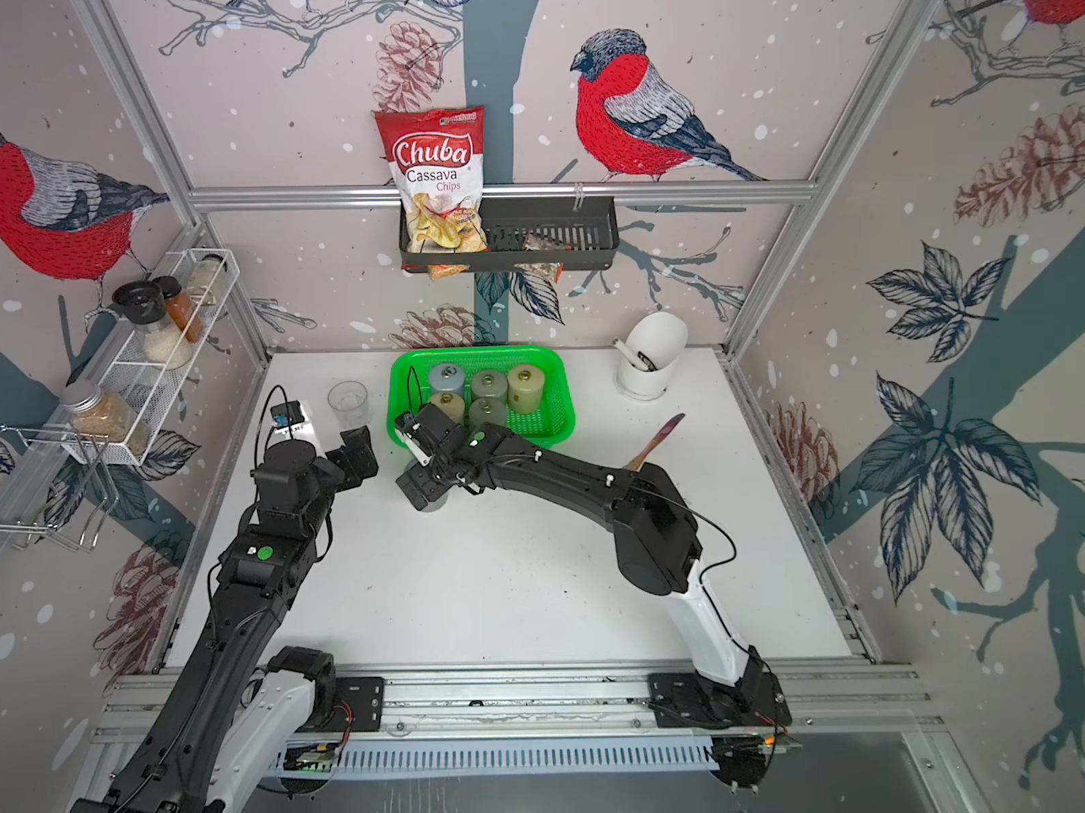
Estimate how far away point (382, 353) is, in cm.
125.6
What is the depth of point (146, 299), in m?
0.710
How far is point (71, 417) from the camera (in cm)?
60.2
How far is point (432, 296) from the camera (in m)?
1.176
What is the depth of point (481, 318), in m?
1.218
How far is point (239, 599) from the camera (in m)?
0.491
